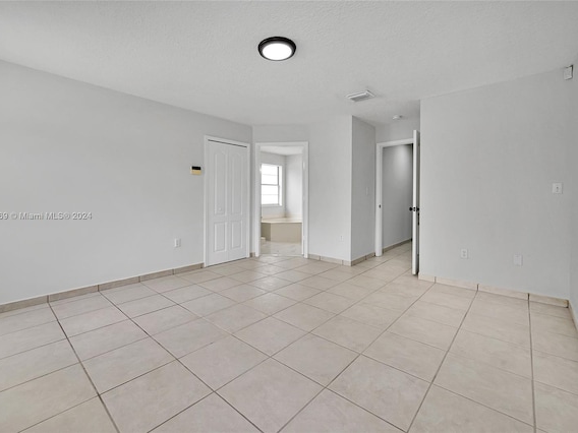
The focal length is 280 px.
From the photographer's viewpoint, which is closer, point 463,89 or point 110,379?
point 110,379

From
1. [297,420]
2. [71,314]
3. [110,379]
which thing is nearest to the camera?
[297,420]

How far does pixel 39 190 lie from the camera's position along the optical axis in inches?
118

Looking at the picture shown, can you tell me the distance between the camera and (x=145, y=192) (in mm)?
3860

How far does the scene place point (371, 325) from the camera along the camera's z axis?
2.54m

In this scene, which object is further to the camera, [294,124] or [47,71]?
[294,124]

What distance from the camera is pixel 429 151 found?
3.79m

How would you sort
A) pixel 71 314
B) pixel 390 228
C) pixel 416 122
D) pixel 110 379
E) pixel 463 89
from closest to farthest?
pixel 110 379, pixel 71 314, pixel 463 89, pixel 416 122, pixel 390 228

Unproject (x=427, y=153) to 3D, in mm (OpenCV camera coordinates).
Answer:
(1896, -856, 3803)

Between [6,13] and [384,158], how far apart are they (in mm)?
5636

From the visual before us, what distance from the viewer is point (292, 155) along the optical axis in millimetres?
8906

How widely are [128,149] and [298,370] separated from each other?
135 inches

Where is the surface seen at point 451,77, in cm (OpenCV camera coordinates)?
(182, -156, 313)

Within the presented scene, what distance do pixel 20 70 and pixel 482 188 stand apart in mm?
5317

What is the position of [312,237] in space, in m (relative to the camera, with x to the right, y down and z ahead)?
(0.45, 0.39, 5.28)

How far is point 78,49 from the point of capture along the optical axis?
2546mm

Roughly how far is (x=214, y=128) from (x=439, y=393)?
14.8 feet

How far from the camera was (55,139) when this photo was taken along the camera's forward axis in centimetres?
309

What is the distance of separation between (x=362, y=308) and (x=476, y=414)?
4.73ft

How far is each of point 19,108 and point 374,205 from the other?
5.25 m

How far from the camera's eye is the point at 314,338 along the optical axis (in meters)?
2.30

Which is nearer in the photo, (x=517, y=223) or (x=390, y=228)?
(x=517, y=223)

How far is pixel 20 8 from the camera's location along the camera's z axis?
2008 millimetres
